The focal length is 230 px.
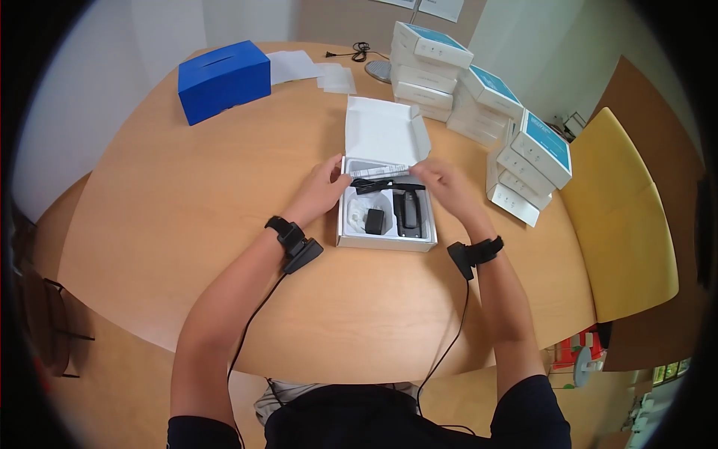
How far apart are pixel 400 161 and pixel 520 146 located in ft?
0.970

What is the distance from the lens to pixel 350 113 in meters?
0.504

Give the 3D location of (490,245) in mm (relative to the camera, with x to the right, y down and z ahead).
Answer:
(218, 22, 345)

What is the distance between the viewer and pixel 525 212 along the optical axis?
0.517 metres

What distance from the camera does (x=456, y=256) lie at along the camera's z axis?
1.259 ft

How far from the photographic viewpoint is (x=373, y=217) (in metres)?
0.424

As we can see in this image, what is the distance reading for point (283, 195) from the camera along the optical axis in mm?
428

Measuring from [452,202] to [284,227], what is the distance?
27.8 centimetres

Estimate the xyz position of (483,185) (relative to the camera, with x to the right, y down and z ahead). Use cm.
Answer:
(34.0, -13.2, 56.6)

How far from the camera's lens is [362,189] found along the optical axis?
1.531 ft

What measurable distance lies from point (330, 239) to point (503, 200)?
45.5cm

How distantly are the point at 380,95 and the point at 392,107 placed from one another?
7.51 inches

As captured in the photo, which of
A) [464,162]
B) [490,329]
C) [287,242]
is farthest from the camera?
[464,162]

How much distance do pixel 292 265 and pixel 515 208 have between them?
56.6 cm

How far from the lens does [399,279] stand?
1.295 ft

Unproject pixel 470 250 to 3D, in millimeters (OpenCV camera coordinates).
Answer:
(190, 31, 369)

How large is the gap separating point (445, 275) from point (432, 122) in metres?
0.477

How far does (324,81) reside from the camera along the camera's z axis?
2.060 feet

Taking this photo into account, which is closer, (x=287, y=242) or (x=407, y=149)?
(x=287, y=242)

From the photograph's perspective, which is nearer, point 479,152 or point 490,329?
point 490,329

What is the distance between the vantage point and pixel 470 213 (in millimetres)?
358

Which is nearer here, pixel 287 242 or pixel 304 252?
pixel 287 242

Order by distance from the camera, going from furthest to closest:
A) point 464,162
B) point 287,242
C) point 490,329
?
point 464,162 > point 490,329 > point 287,242
